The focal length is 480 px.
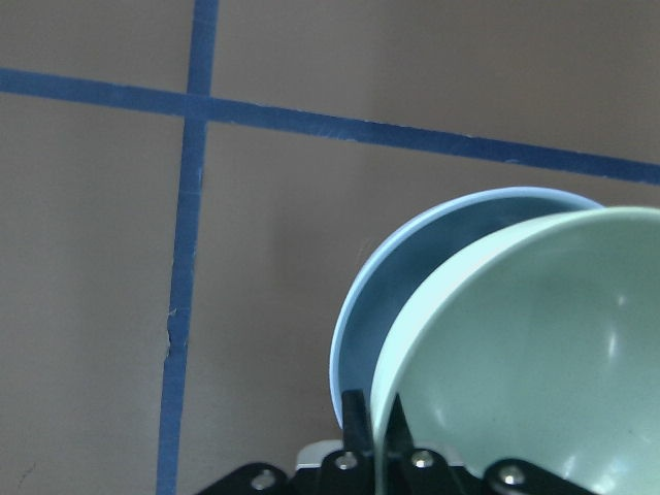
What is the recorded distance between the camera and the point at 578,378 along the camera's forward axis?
7.04 inches

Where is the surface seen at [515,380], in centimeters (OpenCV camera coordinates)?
(6.8, 4.9, 17.9)

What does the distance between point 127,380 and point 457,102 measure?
20.4cm

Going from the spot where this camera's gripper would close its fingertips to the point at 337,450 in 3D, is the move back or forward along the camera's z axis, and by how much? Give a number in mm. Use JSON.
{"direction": "back", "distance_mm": 39}

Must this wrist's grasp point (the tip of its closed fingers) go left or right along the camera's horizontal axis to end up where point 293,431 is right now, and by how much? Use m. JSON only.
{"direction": "left", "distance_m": 0.033}

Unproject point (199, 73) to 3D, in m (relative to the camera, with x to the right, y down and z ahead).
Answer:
(-0.057, -0.076, 0.206)

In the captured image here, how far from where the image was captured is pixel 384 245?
213 mm

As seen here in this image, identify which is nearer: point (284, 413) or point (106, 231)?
point (106, 231)

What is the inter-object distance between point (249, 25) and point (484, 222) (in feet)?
0.427

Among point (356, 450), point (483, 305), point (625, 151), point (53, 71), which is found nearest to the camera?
point (356, 450)

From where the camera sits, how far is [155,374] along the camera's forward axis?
0.234m

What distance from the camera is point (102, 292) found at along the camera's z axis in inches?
8.79

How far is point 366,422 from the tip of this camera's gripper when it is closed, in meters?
0.026

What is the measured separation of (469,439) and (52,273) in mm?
195

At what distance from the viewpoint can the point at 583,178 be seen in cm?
22.7

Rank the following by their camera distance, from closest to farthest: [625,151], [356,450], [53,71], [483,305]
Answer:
[356,450] < [483,305] < [53,71] < [625,151]

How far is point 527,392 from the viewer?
0.181m

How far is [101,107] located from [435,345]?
170 millimetres

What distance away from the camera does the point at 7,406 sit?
23.2 cm

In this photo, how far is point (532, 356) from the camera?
177 mm

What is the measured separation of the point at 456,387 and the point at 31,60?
0.217 meters

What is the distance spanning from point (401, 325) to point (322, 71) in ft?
0.393

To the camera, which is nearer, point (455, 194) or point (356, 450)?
point (356, 450)

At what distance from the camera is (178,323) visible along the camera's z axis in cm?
22.9

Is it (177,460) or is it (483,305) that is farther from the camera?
(177,460)

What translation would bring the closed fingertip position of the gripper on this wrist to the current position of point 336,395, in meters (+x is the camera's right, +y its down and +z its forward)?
(-0.011, 0.003, 0.038)

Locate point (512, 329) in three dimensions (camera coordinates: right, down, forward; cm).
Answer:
(6.5, 2.9, 17.3)
